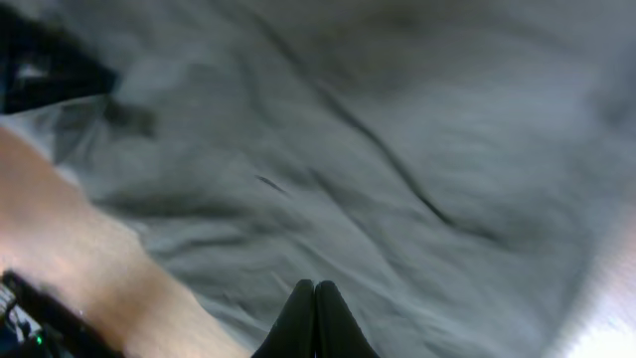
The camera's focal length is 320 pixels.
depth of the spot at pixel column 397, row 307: 7.8 inches
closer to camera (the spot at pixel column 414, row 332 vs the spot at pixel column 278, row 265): the spot at pixel column 414, row 332
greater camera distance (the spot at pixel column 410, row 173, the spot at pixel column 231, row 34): the spot at pixel column 231, row 34
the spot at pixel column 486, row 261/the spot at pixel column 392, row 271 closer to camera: the spot at pixel column 486, row 261
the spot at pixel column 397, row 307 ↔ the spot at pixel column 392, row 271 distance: 0.9 inches
